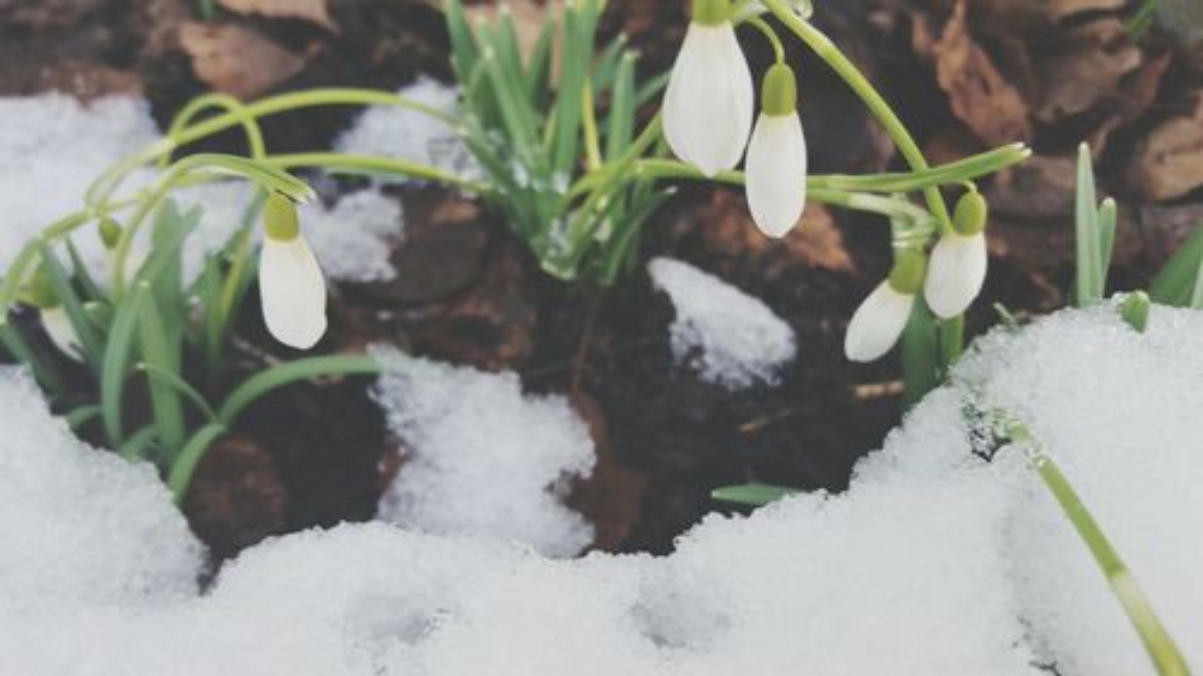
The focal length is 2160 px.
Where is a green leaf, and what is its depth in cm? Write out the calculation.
Position in the image: (159, 364)
Endpoints: (143, 282), (176, 451)
Apparent span = √((176 − 143)² + (451 − 282)²) = 172 px
True span ≈ 2.6 cm
Distance = focal length × true span / apparent span = 2160 × 2.6 / 172 = 32.7 cm
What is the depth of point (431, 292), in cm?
35.8
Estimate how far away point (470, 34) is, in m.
0.367
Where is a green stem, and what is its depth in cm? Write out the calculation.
Position in the image: (241, 119)
Endpoints: (87, 191), (453, 119)
Apparent span = √((453 − 87)² + (191 − 119)²) = 373 px
True span ≈ 6.4 cm
Distance = focal length × true span / apparent span = 2160 × 6.4 / 373 = 37.1 cm
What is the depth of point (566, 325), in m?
0.359
